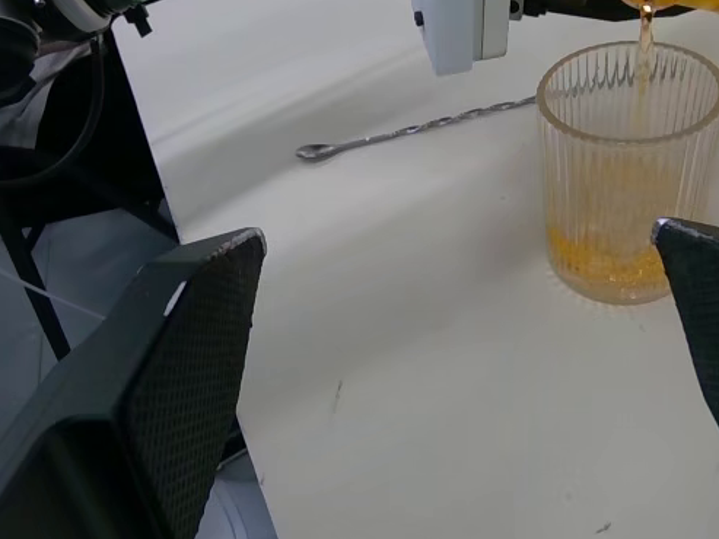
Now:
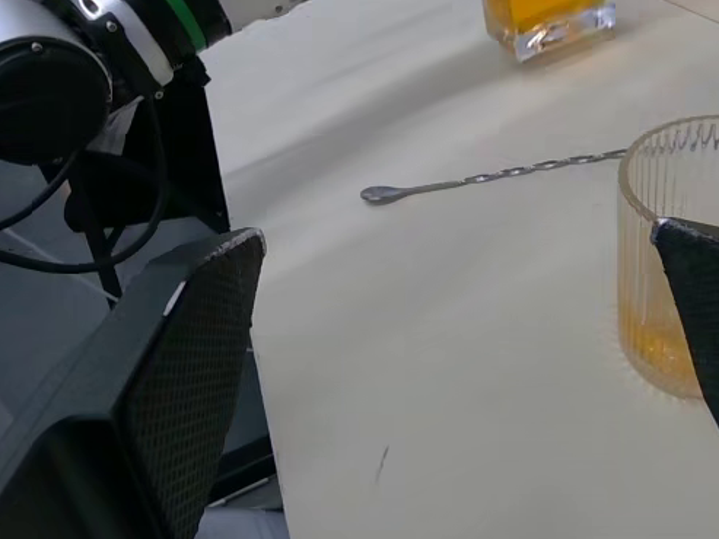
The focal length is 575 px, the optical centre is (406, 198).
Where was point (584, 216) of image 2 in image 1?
[510, 156]
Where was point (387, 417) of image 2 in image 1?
[339, 352]
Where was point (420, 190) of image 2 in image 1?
[354, 145]
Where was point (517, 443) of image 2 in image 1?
[462, 359]
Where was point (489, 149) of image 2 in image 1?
[417, 103]
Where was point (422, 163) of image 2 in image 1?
[353, 121]
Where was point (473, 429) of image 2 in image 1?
[421, 352]
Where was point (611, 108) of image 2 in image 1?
[529, 58]
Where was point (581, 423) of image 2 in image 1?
[519, 335]
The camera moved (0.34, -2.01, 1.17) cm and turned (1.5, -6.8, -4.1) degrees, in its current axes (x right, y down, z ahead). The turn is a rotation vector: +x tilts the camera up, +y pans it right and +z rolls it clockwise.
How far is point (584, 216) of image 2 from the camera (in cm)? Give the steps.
Match in image 1: (510, 156)
Lens distortion: small
Without the rotation = (510, 156) rotated by (-1.5, 6.8, 4.1) degrees = (584, 180)
Disparity in y = 180 - 216 = -36 px
Pixels from centre = 180 - 198 = -18 px
Depth = (focal length × move down - pixels from centre × move ahead) / disparity = (575 × (-2.01) - (-18) × 1.17) / (-36) = (-1155.75 - (-21.06)) / (-36) = -1134.69 / (-36) = 31.5 cm
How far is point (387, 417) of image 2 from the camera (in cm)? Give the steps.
Match in image 1: (339, 352)
Lens distortion: small
Without the rotation = (339, 352) rotated by (-1.5, 6.8, 4.1) degrees = (396, 364)
Disparity in y = 364 - 417 = -53 px
Pixels from centre = 364 - 198 = 166 px
Depth = (focal length × move down - pixels from centre × move ahead) / disparity = (575 × (-2.01) - 166 × 1.17) / (-53) = (-1155.75 - 194.22) / (-53) = -1349.97 / (-53) = 25.5 cm
